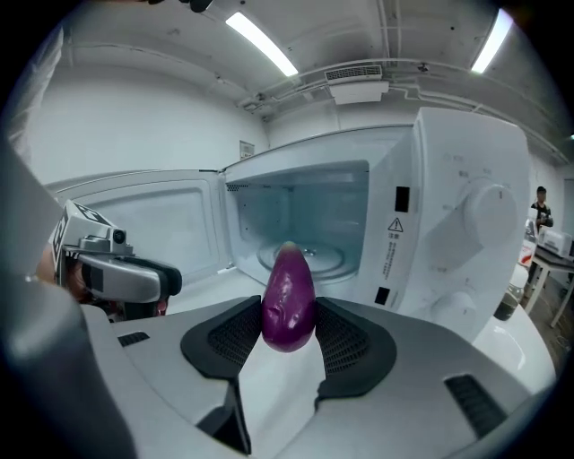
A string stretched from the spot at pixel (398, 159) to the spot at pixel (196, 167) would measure 2546 millimeters.
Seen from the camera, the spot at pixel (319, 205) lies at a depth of 437 millimeters.
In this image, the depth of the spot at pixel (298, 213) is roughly 488 millimeters.
